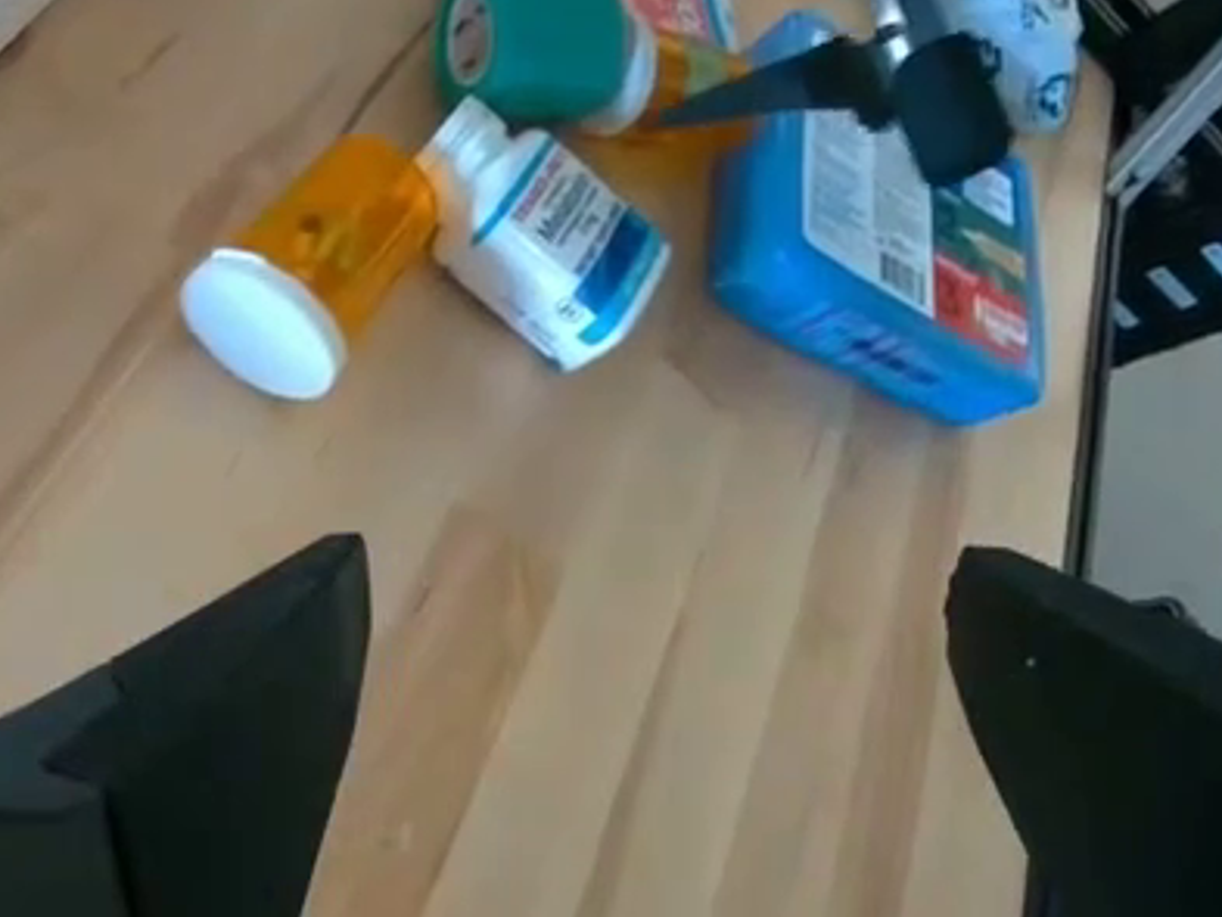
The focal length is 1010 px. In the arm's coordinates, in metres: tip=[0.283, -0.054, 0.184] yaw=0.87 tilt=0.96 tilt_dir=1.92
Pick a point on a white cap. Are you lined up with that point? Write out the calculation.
White cap: pixel (265, 327)
Spot straight below the gripper: (179, 741)
Error right in the image ~ -0.003 m
Error up in the image ~ 0.100 m
Image right, in the arm's axes = (cos(yaw), sin(yaw)) = (cos(0.87), sin(0.87)) = (0.645, 0.764)
Image up, in the arm's axes = (-sin(yaw), cos(yaw)) = (-0.764, 0.645)
Move = error right * image right + error up * image up = -0.003 * (0.645, 0.764) + 0.100 * (-0.764, 0.645) = (-0.078, 0.062) m
New position = tip + move = (0.283, -0.054) + (-0.078, 0.062) = (0.205, 0.008) m
Length of the move = sqrt((-0.078)**2 + 0.062**2) = 0.100 m
Lined up (within 0.02 m)? 0.100 >= 0.02, so no
